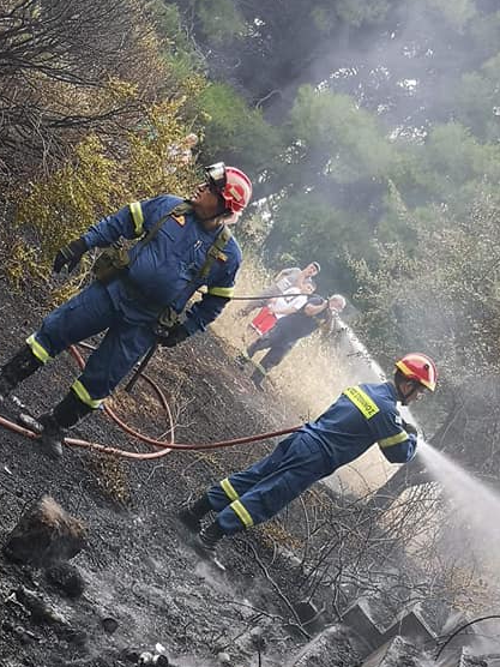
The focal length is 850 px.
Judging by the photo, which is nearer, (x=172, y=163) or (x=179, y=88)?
(x=172, y=163)

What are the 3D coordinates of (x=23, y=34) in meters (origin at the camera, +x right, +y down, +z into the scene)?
(-1.84, -2.43, 7.37)

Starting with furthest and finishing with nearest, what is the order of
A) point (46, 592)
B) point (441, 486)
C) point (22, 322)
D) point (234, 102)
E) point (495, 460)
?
point (234, 102) > point (495, 460) > point (441, 486) > point (22, 322) > point (46, 592)

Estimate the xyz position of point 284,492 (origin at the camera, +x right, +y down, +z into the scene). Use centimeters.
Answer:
(22, 101, 535)

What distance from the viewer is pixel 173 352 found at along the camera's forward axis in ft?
31.2

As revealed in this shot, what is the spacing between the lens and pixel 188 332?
18.2ft

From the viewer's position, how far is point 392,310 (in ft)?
43.5

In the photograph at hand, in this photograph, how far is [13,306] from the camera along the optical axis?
684 cm

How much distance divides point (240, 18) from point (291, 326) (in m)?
9.51

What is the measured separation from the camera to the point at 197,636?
14.0 ft

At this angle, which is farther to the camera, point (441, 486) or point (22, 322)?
point (441, 486)

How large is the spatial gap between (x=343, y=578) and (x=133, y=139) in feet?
14.5

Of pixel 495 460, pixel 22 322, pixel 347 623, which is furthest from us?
pixel 495 460

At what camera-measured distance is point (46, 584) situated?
3.78m

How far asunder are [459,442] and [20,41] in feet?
24.0

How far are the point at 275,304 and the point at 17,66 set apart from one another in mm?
6283

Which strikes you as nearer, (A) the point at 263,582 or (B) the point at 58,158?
(A) the point at 263,582

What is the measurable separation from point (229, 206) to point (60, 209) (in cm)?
243

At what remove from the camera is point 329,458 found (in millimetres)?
5405

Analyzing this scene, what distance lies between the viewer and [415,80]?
18723 mm

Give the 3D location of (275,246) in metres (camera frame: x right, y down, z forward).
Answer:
(0.57, -1.89, 18.98)

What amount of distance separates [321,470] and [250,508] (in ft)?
1.70

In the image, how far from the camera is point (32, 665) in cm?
327
